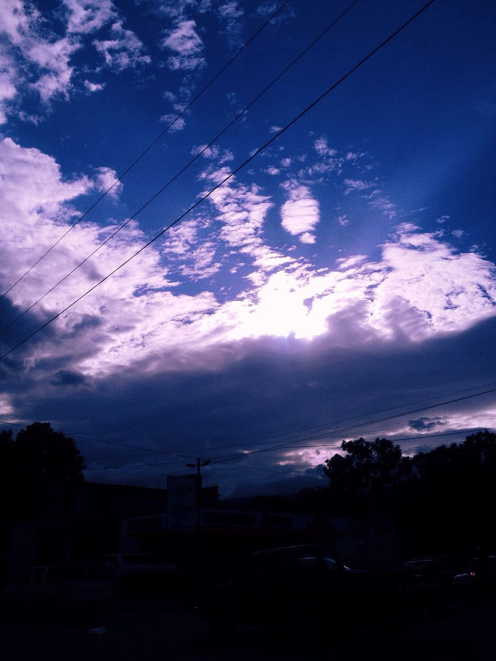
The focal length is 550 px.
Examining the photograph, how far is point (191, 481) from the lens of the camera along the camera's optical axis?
34.2 m

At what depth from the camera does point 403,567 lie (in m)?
26.2

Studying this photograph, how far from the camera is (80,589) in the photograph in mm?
16094

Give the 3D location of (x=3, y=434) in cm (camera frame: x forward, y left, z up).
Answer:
(4766, 2096, -890)

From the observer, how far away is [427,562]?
1015 inches

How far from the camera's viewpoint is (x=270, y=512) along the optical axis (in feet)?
140

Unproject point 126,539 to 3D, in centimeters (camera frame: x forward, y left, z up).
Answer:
(4094, 898, -1542)

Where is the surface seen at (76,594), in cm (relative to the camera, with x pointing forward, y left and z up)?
(1599, 494, -762)

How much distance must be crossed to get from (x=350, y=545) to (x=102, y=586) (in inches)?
1385

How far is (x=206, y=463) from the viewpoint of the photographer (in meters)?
43.1

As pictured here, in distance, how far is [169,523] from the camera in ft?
105

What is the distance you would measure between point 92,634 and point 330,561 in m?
6.29

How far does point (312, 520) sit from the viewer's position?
46.6 metres

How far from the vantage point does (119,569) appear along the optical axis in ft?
97.9

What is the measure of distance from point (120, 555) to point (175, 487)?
15.9 ft
